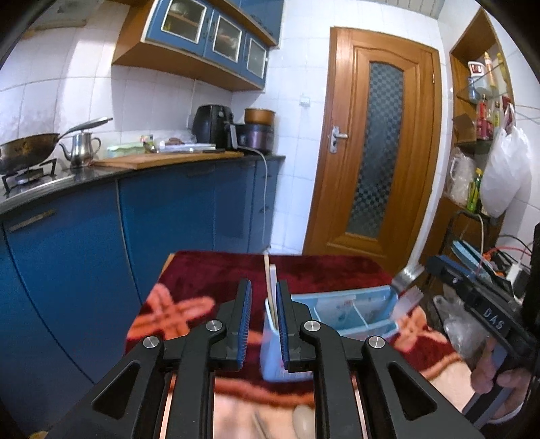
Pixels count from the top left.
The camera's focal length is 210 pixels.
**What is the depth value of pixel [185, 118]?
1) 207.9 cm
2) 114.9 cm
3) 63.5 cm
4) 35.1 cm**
2

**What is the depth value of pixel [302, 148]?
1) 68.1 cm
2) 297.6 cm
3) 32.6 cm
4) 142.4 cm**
4

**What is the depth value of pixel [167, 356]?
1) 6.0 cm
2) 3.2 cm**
1

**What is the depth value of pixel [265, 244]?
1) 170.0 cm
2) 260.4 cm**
1

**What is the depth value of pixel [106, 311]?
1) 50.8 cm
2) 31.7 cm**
1

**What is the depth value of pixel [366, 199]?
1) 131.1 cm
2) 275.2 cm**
1

